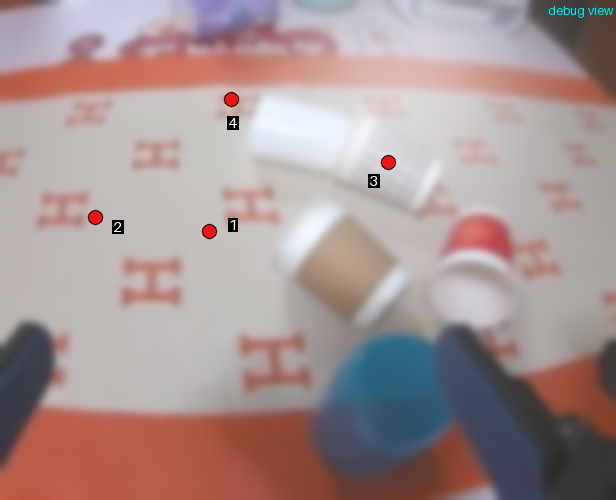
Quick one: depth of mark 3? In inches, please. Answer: Approximately 14.6 inches
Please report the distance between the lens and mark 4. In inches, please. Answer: Approximately 19.2 inches
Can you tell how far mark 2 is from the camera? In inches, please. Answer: Approximately 14.3 inches
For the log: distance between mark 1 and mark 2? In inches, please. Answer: Approximately 4.1 inches
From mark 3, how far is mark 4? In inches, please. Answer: Approximately 8.5 inches
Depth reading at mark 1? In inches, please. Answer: Approximately 14.6 inches
